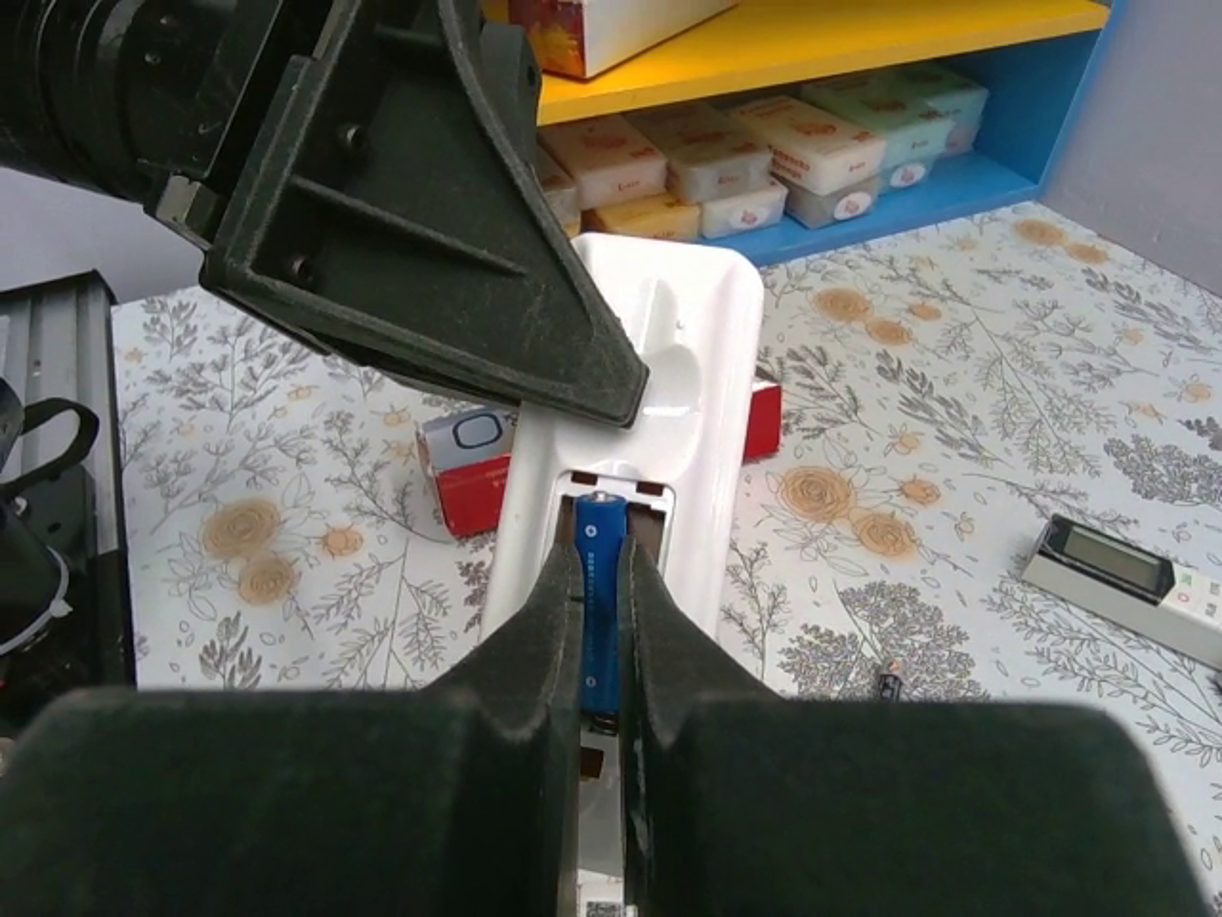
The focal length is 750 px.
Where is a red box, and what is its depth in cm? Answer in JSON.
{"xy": [464, 447], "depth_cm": 36.4}
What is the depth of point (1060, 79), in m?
0.576
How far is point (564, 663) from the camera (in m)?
0.093
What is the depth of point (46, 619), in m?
0.335
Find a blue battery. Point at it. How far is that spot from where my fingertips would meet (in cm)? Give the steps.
Where the fingertips would meet: at (604, 563), depth ≈ 14.9 cm
Blue battery: at (600, 514), depth ≈ 14.2 cm
Forward = object depth − fingertip depth = 14.2 − 14.9 = -0.7 cm
Right of the fingertips ≈ -0.1 cm
Down from the fingertips ≈ -1.0 cm
Total distance = √(forward² + right² + down²) = √((-0.7)² + (-0.1)² + (-1.0)²) = 1.2 cm
